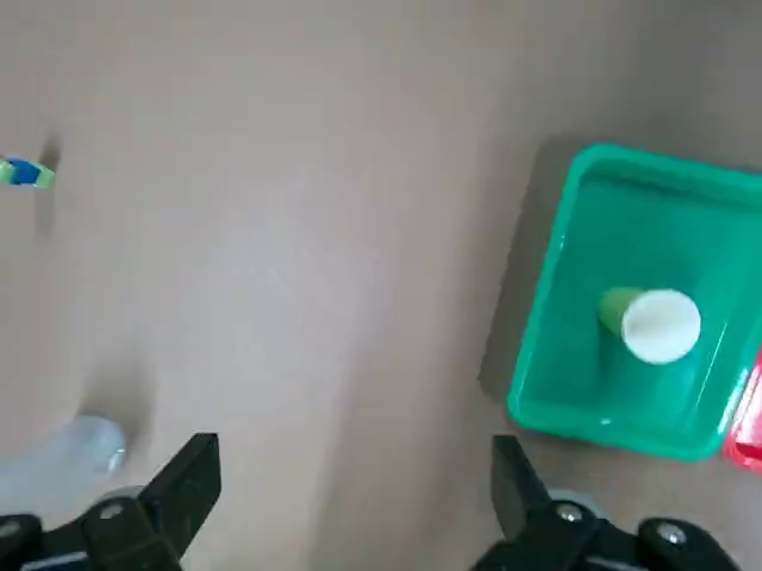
1. Can you tell how far the olive-green cup is from the camera? No need to be exact.
~45 cm
2. If I wanted my jaws lined up with the olive-green cup, how far would I slide sideways? No need to be exact.
Right: 27 cm
